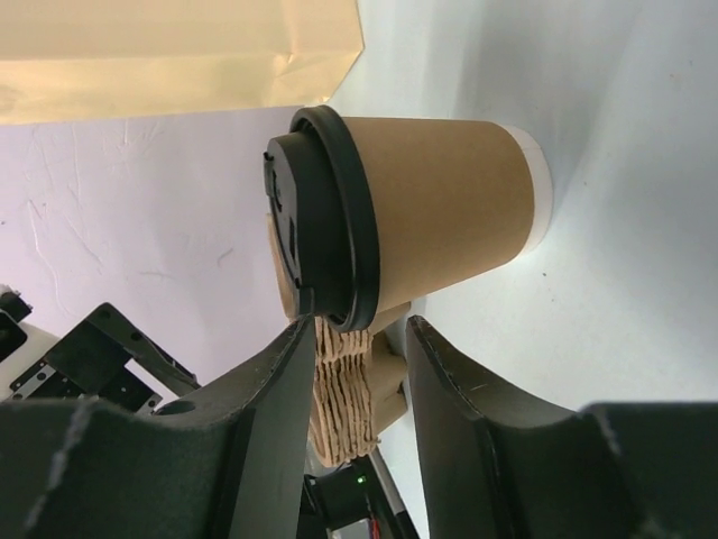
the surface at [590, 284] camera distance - 17.4 cm
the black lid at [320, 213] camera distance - 13.3 cm
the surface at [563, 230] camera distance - 18.2 cm
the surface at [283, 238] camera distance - 16.3 cm
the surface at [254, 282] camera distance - 68.0 cm
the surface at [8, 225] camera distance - 51.1 cm
